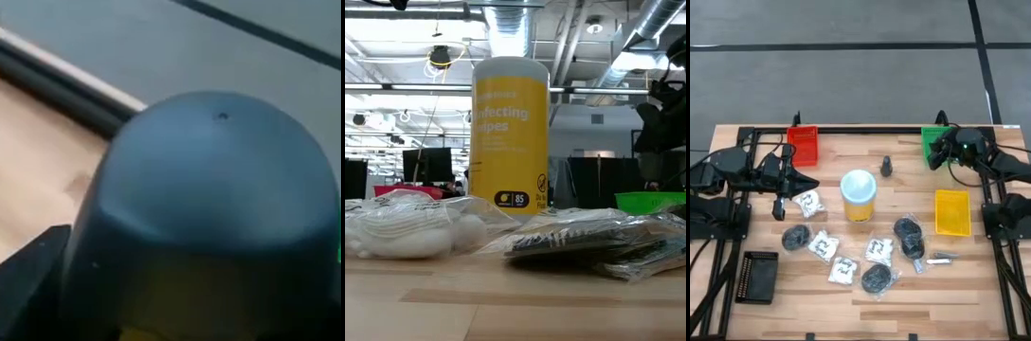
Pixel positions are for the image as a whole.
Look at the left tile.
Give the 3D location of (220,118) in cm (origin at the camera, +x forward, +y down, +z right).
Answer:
(7.5, -0.8, 0.8)

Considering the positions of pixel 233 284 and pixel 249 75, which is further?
pixel 249 75

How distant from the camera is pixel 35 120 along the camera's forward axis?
318 mm

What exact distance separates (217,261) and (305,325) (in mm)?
19

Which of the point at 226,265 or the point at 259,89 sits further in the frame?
the point at 259,89

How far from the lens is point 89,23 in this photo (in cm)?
183.0

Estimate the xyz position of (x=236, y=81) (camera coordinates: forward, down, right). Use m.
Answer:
(1.694, -0.318, 0.231)

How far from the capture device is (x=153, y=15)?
1.905 m

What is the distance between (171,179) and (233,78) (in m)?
1.685

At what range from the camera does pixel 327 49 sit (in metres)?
1.861

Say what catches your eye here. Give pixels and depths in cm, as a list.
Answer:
- Dove bottle [213, 256]: 6.2 cm

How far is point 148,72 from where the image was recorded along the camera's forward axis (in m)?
1.683

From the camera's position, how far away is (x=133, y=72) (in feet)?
5.493

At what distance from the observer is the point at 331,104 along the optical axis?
166.6 cm

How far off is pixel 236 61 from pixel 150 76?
0.342 m

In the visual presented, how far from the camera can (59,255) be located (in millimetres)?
85

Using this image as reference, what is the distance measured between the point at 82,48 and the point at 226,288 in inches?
69.52

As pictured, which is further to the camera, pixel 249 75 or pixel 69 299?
pixel 249 75
